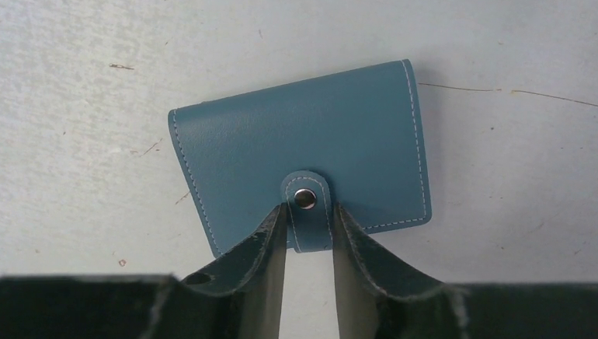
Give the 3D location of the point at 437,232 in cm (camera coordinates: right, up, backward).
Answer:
(7.3, -3.3, -17.3)

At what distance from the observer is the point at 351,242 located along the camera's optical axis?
9.8 cm

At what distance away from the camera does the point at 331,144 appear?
0.140 m

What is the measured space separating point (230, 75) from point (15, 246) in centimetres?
15.5

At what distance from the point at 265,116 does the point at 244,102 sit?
11mm

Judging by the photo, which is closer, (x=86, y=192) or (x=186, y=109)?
(x=186, y=109)

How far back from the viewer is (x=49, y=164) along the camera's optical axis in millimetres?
174

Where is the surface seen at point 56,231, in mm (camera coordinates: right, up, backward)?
(-131, -33, -185)

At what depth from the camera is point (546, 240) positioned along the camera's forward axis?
0.171m

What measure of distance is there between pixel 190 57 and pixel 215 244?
3.41 inches

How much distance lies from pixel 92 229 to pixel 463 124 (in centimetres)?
19.9

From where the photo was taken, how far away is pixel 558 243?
6.73 inches

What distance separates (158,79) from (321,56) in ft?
0.251

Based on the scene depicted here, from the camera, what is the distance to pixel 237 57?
0.504ft

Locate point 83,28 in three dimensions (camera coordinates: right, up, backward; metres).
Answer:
(-0.097, 0.063, -0.154)

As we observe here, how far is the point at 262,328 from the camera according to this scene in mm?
74

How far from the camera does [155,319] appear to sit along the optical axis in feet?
0.104

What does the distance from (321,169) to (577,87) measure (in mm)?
125

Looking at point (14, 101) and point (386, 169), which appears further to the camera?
point (14, 101)

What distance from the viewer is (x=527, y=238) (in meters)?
0.171

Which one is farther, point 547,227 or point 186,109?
point 547,227
